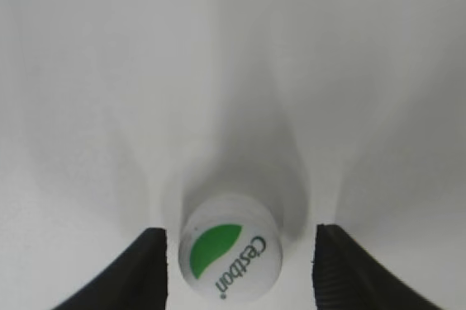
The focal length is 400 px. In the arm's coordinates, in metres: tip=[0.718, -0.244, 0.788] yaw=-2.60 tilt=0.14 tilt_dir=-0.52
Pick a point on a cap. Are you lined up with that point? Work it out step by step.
Cap: pixel (230, 259)
Where the gripper would land: (242, 256)
Error right in the picture ≈ -0.003 m
Error up in the picture ≈ 0.001 m
Picture right, in the arm's axes = (cos(yaw), sin(yaw)) = (cos(-2.60), sin(-2.60)) = (-0.857, -0.516)
Picture up, in the arm's axes = (-sin(yaw), cos(yaw)) = (0.516, -0.857)
Move = error right × picture right + error up × picture up = -0.003 × (-0.857, -0.516) + 0.001 × (0.516, -0.857) = (0.003, 0.001) m
New position = tip + move = (0.718, -0.244) + (0.003, 0.001) = (0.721, -0.243) m
Distance to move = √(0.003² + 0.001²) = 0.003 m
Lined up (within 0.02 m)? 0.003 < 0.02, so yes
